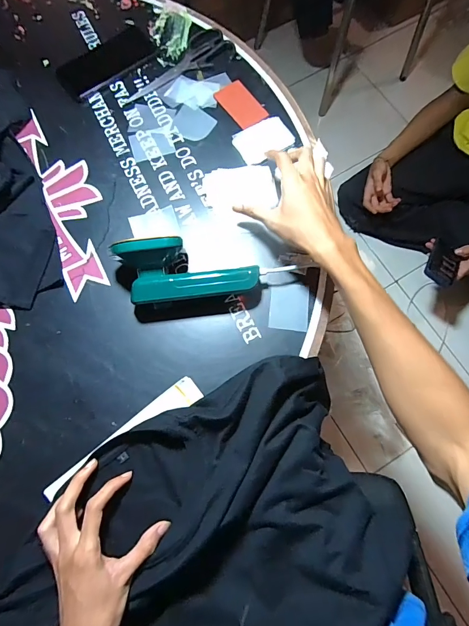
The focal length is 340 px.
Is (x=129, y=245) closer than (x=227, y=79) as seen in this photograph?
Yes

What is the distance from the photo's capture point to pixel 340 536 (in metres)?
0.394

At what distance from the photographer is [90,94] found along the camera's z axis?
55.8cm

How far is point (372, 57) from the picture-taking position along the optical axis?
1.248 m

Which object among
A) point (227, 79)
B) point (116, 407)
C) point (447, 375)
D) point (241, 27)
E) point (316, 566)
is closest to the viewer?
point (447, 375)

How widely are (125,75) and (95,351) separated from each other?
457 mm

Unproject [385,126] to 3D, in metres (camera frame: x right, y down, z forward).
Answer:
(0.535, -0.661, 1.215)

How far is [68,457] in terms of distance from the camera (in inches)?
16.28

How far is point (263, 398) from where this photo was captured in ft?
1.317

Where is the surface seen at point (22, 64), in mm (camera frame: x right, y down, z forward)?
(-353, -413, 572)

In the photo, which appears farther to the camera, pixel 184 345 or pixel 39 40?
pixel 39 40

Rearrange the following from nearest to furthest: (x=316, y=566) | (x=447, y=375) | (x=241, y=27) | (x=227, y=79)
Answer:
(x=447, y=375)
(x=316, y=566)
(x=227, y=79)
(x=241, y=27)

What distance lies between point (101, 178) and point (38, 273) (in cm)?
17.0

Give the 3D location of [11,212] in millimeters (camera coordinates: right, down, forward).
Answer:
(-312, -140, 480)

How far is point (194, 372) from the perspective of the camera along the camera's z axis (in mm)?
444

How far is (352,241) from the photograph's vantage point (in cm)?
38.9

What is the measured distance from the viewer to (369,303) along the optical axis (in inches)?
14.24

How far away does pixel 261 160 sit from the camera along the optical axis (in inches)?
20.20

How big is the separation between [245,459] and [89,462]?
18.0 centimetres

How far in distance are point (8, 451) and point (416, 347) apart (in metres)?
0.494

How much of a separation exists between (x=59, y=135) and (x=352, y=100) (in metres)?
1.063

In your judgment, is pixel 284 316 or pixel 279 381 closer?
pixel 279 381

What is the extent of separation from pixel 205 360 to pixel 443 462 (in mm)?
278
